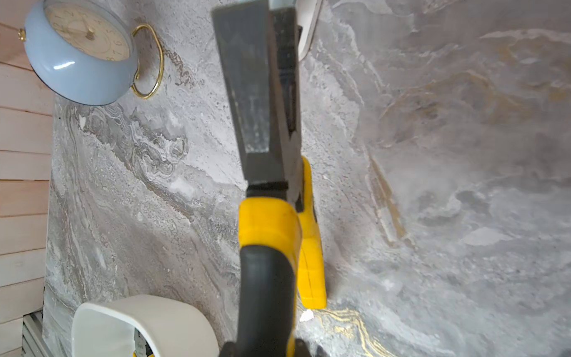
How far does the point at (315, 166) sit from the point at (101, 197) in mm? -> 311 millimetres.
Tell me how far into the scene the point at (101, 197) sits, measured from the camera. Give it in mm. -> 355 millimetres.
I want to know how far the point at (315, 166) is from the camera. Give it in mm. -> 195 millimetres.
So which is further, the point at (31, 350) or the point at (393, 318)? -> The point at (31, 350).
